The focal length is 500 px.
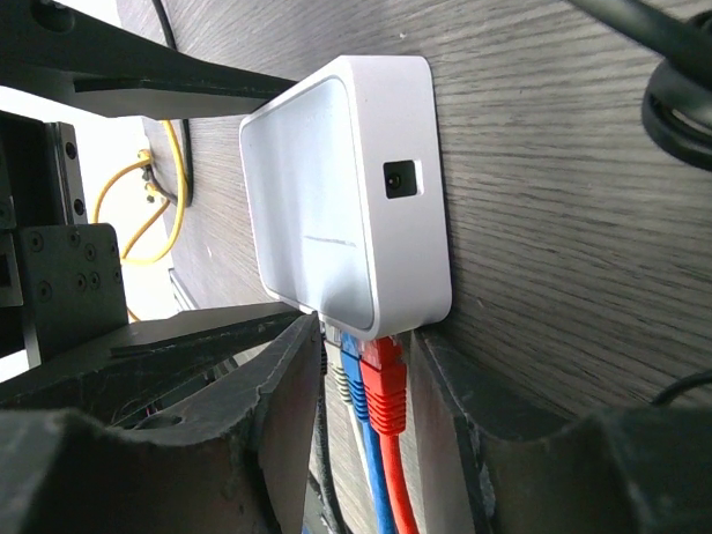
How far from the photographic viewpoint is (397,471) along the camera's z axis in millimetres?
156

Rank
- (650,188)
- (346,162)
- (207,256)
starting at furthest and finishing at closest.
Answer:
(207,256) > (346,162) > (650,188)

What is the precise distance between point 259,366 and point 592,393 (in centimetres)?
6.8

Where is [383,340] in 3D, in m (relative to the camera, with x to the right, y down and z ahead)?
(0.008, 0.021, 0.143)

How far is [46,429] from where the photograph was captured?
0.111 feet

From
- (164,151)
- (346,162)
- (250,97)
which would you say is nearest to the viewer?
(346,162)

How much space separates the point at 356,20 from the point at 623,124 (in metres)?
0.093

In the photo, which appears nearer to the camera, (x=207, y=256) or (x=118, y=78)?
(x=118, y=78)

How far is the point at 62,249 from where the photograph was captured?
16.1 centimetres

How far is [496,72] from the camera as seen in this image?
103 millimetres

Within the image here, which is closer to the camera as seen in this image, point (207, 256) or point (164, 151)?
point (207, 256)

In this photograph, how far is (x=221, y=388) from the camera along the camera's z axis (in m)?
0.091

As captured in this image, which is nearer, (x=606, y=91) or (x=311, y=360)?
(x=606, y=91)

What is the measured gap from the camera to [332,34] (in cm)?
16.1

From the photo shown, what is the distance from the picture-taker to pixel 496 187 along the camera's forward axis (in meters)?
0.110

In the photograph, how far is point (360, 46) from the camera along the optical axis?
0.485 feet

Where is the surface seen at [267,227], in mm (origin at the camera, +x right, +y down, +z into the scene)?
(-32, -15, 185)

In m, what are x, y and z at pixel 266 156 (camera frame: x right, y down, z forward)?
(-0.030, -0.038, 0.171)

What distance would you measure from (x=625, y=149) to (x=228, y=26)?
23.0 cm

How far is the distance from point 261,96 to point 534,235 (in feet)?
0.336

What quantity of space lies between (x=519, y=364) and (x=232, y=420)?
0.072 metres

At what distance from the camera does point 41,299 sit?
0.492 ft

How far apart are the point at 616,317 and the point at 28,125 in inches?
7.31
